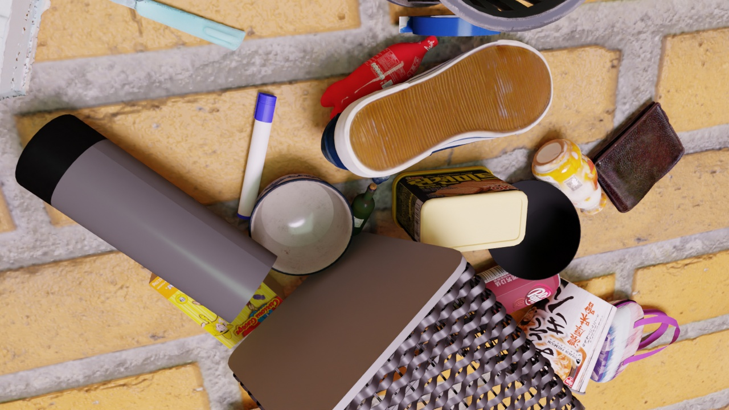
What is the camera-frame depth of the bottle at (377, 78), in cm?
56.5
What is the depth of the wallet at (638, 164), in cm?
69.0
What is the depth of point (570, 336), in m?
0.658
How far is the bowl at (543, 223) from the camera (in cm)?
66.4
